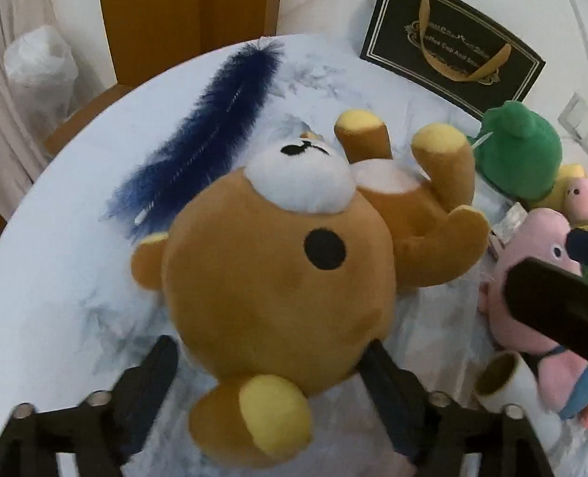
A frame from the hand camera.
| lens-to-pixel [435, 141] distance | 0.120 m |
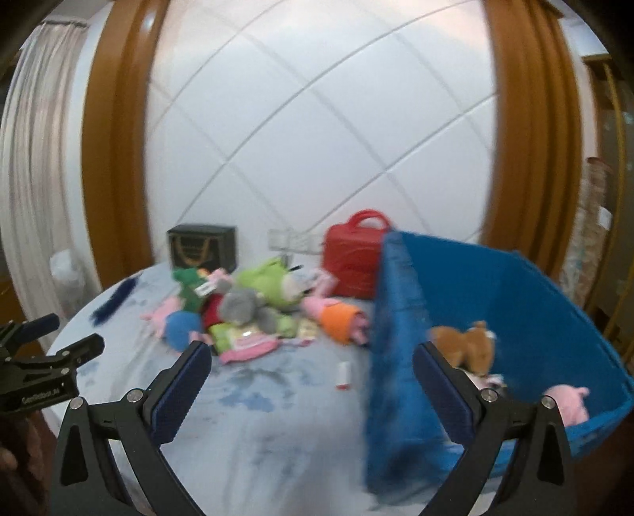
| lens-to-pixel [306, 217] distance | 0.894 m |
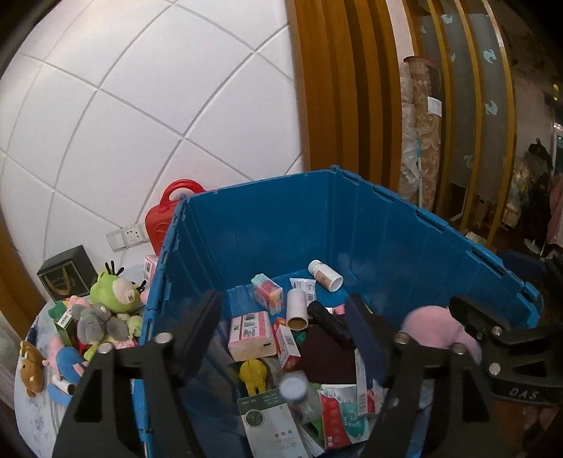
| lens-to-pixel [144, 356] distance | 0.061 m |
